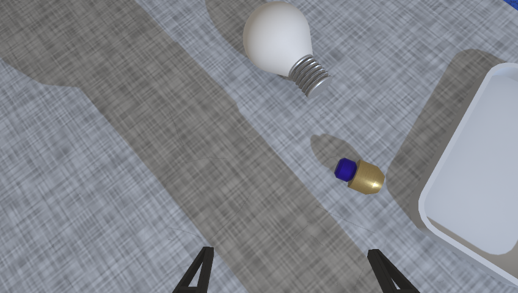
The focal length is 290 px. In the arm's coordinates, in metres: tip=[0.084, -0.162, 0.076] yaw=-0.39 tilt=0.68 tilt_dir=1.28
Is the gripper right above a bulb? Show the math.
Bulb: pixel (284, 46)
Spot straight below the gripper: (286, 242)
Error right in the image ≈ -0.002 m
Error up in the image ≈ 0.146 m
Image right, in the arm's axes = (cos(yaw), sin(yaw)) = (cos(-0.39), sin(-0.39)) = (0.925, -0.380)
Image up, in the arm's axes = (-sin(yaw), cos(yaw)) = (0.380, 0.925)
Move = error right × image right + error up × image up = -0.002 × (0.925, -0.380) + 0.146 × (0.380, 0.925) = (0.054, 0.136) m
Goal = tip + move = (0.084, -0.162) + (0.054, 0.136) = (0.138, -0.026) m
Distance to move = √(0.054² + 0.136²) = 0.146 m
Lined up (within 0.02 m)? 0.146 ≥ 0.02, so no
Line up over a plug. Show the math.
Plug: pixel (360, 176)
Spot straight below the gripper: (286, 242)
Error right in the image ≈ 0.055 m
Error up in the image ≈ 0.051 m
Image right, in the arm's axes = (cos(yaw), sin(yaw)) = (cos(-0.39), sin(-0.39)) = (0.925, -0.380)
Image up, in the arm's axes = (-sin(yaw), cos(yaw)) = (0.380, 0.925)
Move = error right × image right + error up × image up = 0.055 × (0.925, -0.380) + 0.051 × (0.380, 0.925) = (0.070, 0.026) m
Goal = tip + move = (0.084, -0.162) + (0.070, 0.026) = (0.154, -0.136) m
Distance to move = √(0.070² + 0.026²) = 0.075 m
Lined up already (within 0.02 m)? 0.075 ≥ 0.02, so no
